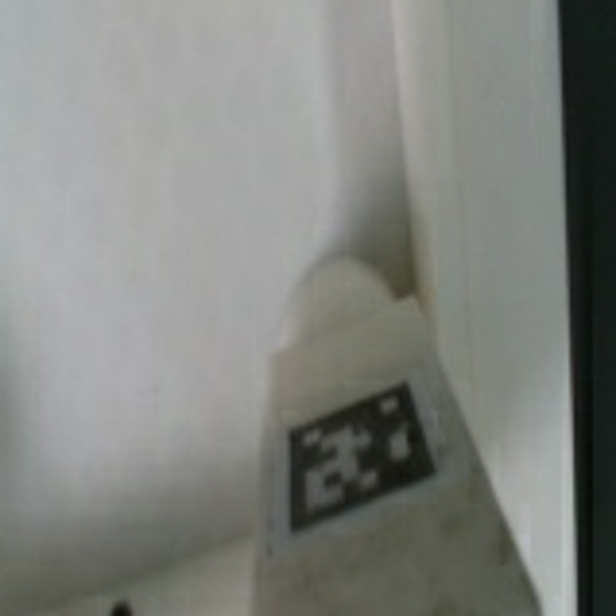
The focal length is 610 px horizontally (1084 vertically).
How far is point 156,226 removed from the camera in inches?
5.61

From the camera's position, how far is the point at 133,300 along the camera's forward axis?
5.71 inches

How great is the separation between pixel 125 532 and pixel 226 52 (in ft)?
0.230

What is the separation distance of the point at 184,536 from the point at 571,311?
10.2 cm

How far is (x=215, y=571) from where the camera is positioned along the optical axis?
14.9 centimetres

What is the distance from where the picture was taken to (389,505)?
0.078 m

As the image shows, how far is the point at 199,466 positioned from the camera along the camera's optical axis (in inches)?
5.98

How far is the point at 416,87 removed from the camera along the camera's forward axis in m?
0.120

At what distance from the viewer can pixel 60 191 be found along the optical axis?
0.141 metres

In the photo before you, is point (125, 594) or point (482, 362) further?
point (125, 594)

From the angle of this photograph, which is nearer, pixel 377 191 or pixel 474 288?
pixel 474 288

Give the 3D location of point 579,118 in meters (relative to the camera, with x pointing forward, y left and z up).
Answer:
(0.143, -0.065, 0.026)

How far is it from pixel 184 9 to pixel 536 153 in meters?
0.076

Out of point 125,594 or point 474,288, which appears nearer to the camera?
point 474,288

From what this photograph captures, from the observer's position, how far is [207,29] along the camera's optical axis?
0.136 meters

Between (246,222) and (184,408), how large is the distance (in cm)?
3.0

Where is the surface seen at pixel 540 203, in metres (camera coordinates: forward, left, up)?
(0.117, -0.045, 0.012)

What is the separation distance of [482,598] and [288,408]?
4.8cm

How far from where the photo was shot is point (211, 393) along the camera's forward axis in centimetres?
14.9

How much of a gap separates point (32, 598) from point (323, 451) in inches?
3.87

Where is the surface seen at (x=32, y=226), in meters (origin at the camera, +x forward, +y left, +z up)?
(0.142, 0.061, 0.010)
